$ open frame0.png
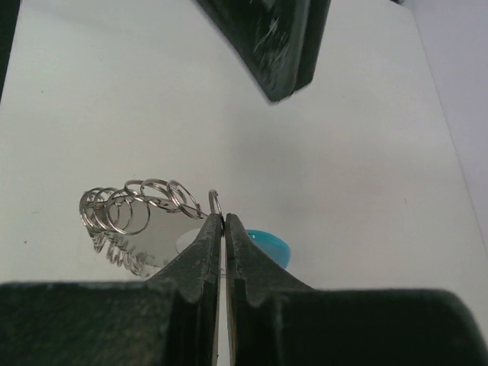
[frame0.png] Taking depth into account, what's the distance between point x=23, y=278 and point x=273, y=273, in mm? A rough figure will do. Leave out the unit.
254
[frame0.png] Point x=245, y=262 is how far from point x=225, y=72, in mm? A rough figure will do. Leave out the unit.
368
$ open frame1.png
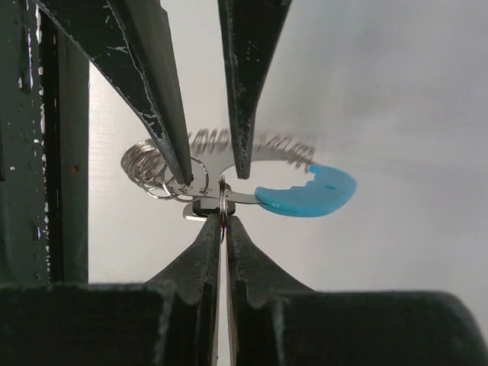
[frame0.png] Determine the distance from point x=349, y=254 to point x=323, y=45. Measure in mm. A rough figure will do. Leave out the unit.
333
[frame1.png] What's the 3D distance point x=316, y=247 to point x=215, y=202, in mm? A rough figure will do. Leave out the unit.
247
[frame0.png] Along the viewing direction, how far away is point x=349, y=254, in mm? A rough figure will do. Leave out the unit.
421
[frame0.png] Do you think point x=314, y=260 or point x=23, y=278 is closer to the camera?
point x=23, y=278
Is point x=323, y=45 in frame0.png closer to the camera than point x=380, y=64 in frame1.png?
No
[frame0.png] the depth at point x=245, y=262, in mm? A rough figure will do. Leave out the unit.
91
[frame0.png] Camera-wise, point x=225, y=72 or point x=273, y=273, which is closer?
point x=273, y=273
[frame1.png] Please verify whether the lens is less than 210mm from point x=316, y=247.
No
